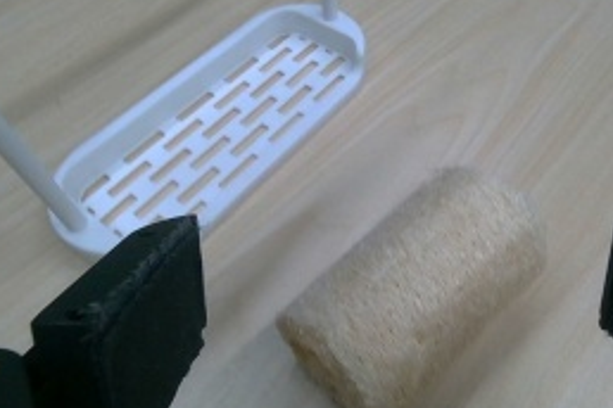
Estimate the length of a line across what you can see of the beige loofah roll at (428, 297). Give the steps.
Actual span ≈ 4.4 cm
Edges: (366, 235), (469, 338)
Span in pixels = √((469 - 366)² + (338 - 235)²) = 146 px
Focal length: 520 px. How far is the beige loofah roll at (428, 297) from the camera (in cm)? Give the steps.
Depth = focal length · actual span / span in pixels = 520 · 4.4 / 146 = 15.7 cm
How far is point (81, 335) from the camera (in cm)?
6.3
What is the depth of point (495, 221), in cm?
15.9
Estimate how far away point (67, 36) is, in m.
0.281
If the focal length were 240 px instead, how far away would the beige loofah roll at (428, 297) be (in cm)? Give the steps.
Depth = focal length · actual span / span in pixels = 240 · 4.4 / 146 = 7.2 cm
